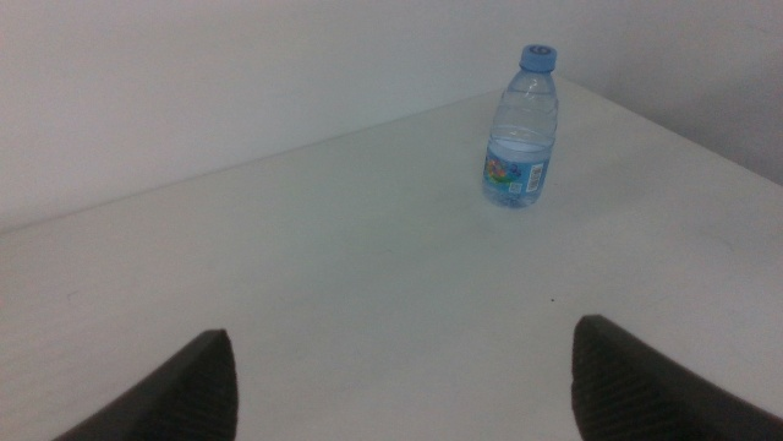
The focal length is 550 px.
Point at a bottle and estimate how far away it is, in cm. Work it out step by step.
Location: (524, 129)
Endpoints: (508, 206), (540, 45)
Apparent size = sqrt((540 - 508)**2 + (206 - 45)**2) = 164 px
Physical size ~ 16.5 cm
Distance = focal length * physical size / apparent size = 550 * 16.5 / 164 = 55.3 cm
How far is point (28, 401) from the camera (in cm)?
40.5
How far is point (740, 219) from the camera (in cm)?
60.4
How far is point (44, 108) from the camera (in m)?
0.503
